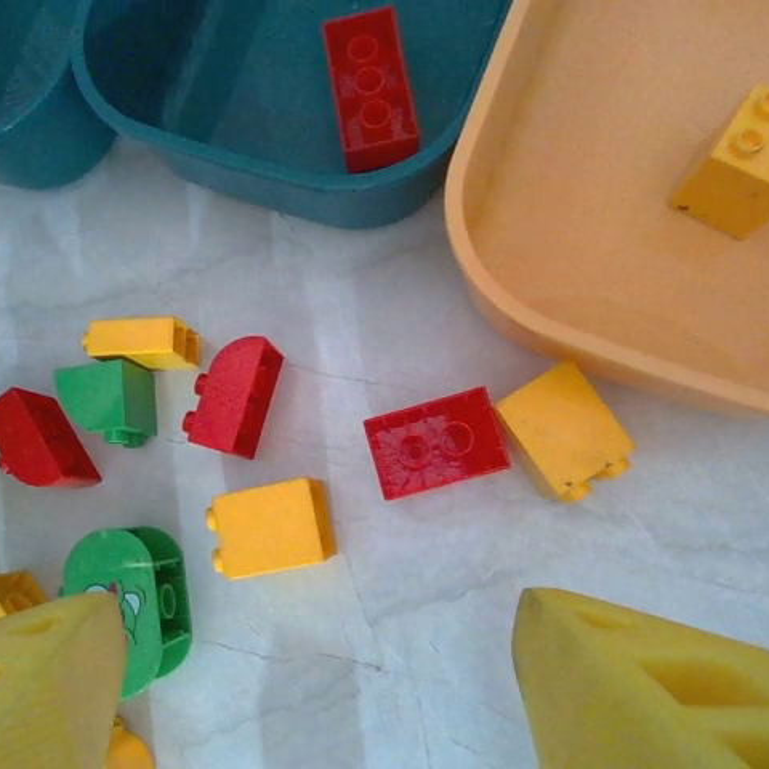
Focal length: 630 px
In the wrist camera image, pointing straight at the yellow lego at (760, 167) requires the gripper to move up.
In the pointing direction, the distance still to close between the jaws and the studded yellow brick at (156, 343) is 16.9 cm.
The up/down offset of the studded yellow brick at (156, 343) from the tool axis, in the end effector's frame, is 2.5 cm down.
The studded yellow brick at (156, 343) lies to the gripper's left.
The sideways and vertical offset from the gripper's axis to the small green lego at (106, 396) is 8.3 cm to the left and 4.4 cm down.
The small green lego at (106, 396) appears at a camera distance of 25.5 cm.
